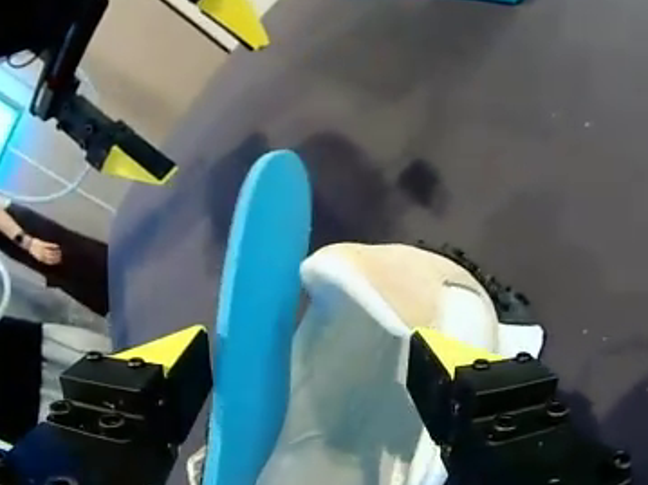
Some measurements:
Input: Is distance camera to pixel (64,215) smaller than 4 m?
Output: Yes.
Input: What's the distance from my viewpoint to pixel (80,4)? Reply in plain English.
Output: The distance between the camera and pixel (80,4) comes out to 0.134 m.
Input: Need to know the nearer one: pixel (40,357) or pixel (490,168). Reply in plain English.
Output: From the camera's viewpoint, the closer of pixel (40,357) and pixel (490,168) is pixel (490,168).
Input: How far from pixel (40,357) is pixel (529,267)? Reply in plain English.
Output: The straight-line distance between pixel (529,267) and pixel (40,357) is 0.986 m.
